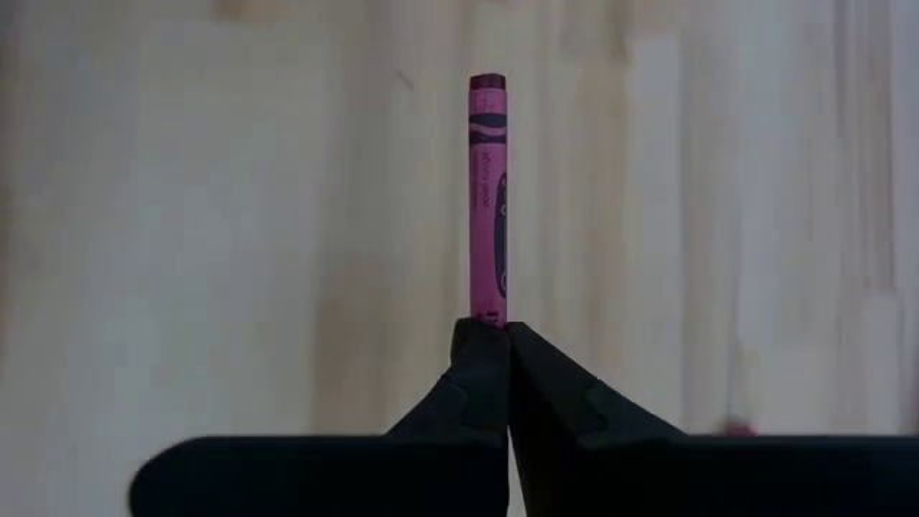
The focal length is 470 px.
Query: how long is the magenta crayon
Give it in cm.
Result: Looks like 5.4 centimeters.
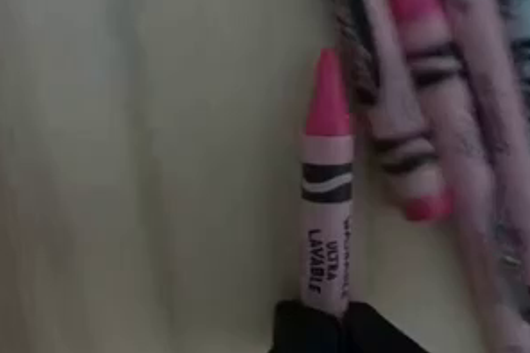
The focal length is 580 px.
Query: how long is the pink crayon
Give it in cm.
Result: Looks like 4.1 centimeters.
